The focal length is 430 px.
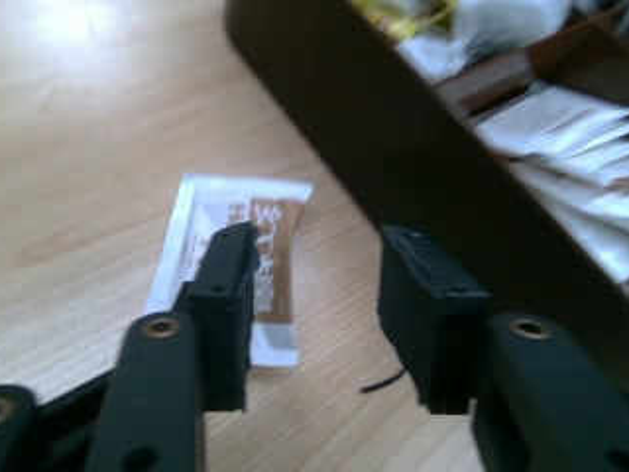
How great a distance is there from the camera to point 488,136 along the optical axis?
0.573 ft

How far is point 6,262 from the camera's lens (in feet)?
0.418

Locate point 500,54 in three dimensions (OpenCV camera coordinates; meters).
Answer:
(0.082, -0.081, 0.196)

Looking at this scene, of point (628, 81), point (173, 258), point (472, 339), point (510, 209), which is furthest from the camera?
point (628, 81)

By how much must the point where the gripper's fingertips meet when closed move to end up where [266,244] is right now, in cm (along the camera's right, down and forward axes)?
(-1.7, -0.5, 2.6)

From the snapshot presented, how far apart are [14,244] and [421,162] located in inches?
5.27

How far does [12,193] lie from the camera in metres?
0.137

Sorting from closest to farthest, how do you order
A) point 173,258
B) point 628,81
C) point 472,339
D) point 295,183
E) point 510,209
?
point 472,339 → point 510,209 → point 173,258 → point 295,183 → point 628,81

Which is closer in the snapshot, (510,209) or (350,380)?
(510,209)

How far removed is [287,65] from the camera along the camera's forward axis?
0.558 ft

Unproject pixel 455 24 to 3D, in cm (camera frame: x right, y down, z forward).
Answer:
(5.6, -8.5, 17.5)

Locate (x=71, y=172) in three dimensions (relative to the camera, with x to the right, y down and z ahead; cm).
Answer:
(-8.8, -2.3, 14.7)

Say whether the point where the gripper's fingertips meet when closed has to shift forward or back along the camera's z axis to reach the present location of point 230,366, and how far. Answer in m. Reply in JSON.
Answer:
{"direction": "back", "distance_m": 0.040}

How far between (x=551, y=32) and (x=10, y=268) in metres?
0.225

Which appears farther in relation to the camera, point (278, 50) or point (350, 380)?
point (278, 50)

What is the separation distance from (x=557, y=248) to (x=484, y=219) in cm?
2.1

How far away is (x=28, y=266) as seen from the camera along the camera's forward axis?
0.129 meters

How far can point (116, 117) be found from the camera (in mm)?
163

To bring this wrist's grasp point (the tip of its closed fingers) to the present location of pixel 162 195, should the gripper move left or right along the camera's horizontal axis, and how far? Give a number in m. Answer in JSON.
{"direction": "left", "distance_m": 0.057}

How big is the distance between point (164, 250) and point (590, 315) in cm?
12.8

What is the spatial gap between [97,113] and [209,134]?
44mm

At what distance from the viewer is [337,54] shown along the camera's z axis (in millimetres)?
146

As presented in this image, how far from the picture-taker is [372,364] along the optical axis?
0.148 metres

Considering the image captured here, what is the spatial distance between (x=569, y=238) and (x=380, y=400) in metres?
0.075

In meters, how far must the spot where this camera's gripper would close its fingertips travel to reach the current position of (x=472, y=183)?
0.052

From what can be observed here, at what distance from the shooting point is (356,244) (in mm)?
168
